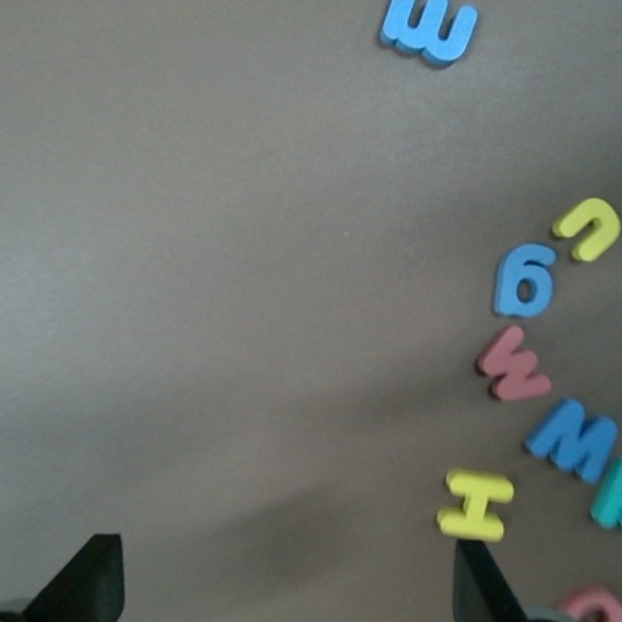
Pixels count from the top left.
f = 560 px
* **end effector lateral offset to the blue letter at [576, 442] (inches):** right 5
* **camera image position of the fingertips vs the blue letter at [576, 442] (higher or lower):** lower
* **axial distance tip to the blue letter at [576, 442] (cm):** 10
